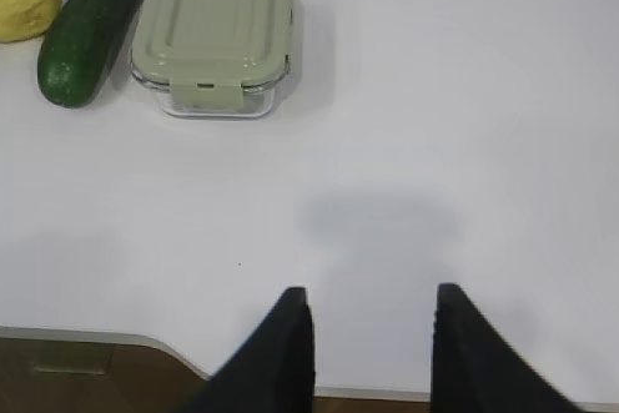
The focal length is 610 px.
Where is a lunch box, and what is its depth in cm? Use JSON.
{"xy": [214, 34], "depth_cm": 41.6}
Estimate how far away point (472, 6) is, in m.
0.539
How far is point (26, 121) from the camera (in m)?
0.430
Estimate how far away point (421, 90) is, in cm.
47.6
